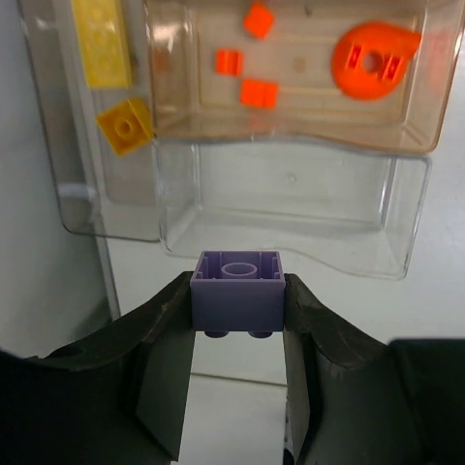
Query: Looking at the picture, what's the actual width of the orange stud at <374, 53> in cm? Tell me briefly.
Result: The orange stud at <374, 53> has a width of 4.7 cm.
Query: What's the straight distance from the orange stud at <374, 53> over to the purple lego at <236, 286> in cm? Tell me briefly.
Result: Straight-line distance, the orange stud at <374, 53> to the purple lego at <236, 286>: 18.5 cm.
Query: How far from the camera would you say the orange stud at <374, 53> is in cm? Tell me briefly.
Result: Relative to the camera, the orange stud at <374, 53> sits at a depth of 23.2 cm.
